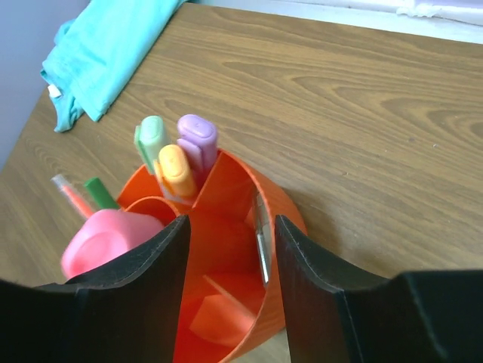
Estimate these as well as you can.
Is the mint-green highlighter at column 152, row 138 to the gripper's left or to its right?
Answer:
left
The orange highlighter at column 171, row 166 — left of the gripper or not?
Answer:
yes
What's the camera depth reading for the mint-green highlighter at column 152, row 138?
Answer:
178 millimeters
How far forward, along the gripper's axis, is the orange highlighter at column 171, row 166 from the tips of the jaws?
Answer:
31 millimeters
